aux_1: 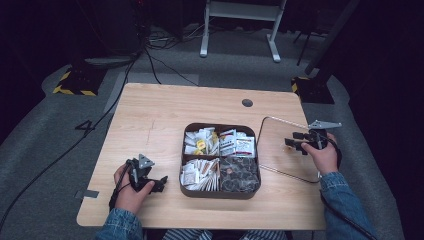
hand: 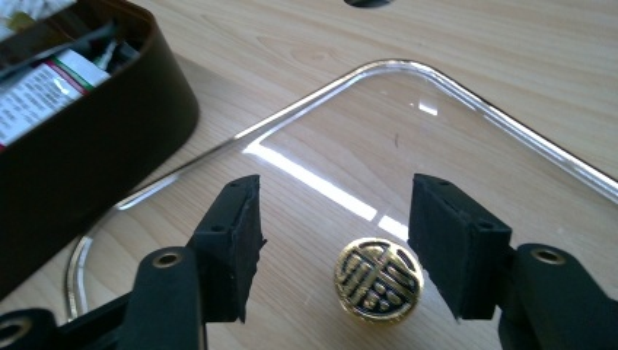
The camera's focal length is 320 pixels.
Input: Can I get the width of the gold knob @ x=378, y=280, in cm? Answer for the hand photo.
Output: 4.0cm
